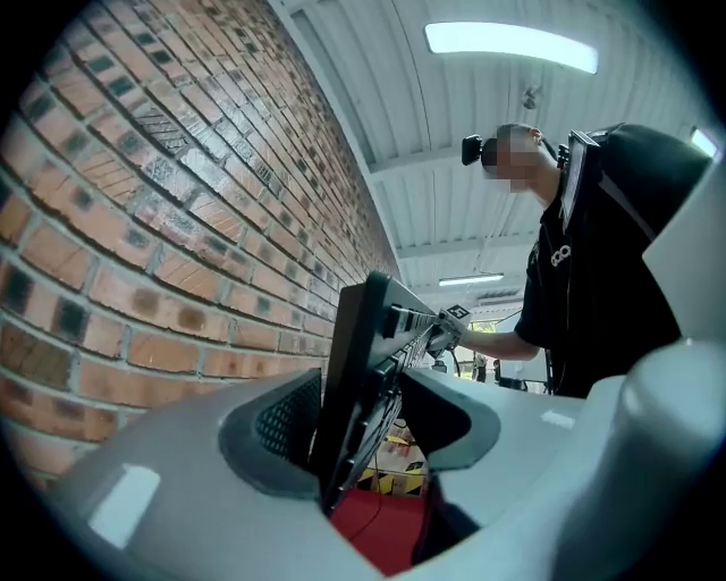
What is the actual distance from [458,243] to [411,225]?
92.1 cm

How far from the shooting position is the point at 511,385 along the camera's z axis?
7.391 feet

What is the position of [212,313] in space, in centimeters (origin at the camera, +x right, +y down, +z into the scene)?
(-25.8, 4.5, 24.0)

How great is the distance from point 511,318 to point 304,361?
112.06 inches

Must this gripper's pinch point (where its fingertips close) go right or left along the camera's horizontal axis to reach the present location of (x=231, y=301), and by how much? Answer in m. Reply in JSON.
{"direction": "left", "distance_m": 0.254}

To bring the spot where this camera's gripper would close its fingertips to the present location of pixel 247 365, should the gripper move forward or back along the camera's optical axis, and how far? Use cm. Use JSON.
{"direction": "forward", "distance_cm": 17.9}

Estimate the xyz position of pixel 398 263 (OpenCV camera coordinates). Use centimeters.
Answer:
(56.2, -36.7, 259.4)

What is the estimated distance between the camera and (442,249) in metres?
2.613

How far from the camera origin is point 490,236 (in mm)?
2279

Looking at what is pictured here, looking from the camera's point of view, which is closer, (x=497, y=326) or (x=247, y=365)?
(x=247, y=365)

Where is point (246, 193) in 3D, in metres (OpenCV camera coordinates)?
(-0.256, -0.209, 0.310)

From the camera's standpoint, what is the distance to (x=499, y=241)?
2.285 metres

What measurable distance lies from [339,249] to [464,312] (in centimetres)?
54.1

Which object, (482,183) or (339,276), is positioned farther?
(482,183)

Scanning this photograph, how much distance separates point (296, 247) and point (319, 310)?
21.1 centimetres

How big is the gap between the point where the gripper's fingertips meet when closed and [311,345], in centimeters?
43.2

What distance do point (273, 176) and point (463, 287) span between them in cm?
459.6

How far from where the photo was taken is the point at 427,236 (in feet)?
8.226

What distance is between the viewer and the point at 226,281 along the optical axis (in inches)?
10.63

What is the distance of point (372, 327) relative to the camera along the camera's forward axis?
2.71 inches

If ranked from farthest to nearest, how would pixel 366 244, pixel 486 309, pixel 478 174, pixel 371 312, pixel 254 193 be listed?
pixel 486 309, pixel 478 174, pixel 366 244, pixel 254 193, pixel 371 312

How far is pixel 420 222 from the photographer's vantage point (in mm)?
2254

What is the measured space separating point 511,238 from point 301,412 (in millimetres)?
3359

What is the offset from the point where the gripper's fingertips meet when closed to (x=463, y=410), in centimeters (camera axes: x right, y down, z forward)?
(2.8, -0.9, -6.1)

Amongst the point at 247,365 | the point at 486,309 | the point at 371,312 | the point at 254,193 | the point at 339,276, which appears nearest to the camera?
the point at 371,312

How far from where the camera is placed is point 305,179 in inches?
20.41

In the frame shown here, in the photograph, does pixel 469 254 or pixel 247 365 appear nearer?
pixel 247 365
